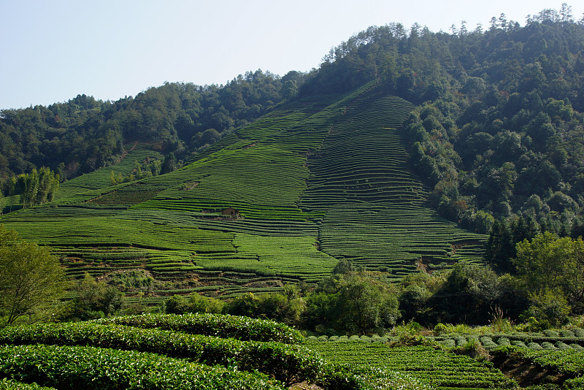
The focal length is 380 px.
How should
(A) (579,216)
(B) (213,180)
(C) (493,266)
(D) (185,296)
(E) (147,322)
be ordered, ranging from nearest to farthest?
(E) (147,322), (D) (185,296), (C) (493,266), (A) (579,216), (B) (213,180)

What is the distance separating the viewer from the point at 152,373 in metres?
10.8

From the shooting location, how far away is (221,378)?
10.8m

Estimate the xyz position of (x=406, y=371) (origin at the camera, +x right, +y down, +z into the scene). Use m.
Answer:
(4.51, 6.92, 15.05)

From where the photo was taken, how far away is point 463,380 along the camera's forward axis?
13.9m

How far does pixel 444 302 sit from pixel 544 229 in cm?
2320

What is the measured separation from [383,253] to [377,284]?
1753 centimetres

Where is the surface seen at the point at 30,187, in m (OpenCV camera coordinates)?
(-45.99, -1.35, 67.38)

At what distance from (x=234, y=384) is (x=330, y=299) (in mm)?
19124

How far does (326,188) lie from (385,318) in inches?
1659

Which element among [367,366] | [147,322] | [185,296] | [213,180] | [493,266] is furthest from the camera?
[213,180]

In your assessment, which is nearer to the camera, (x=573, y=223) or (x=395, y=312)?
(x=395, y=312)

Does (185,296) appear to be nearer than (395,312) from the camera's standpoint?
No

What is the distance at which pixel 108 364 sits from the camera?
37.4ft

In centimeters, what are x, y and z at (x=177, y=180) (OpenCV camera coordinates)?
(-2170, -284, 7281)

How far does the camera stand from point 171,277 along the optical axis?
40.0 meters

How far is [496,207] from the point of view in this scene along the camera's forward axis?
63594 mm

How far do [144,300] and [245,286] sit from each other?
995 centimetres

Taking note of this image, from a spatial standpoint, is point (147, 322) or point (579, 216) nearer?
point (147, 322)

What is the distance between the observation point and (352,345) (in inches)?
749

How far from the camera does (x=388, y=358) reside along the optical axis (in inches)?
663

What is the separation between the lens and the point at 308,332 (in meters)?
26.7

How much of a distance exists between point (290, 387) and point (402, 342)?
887 cm
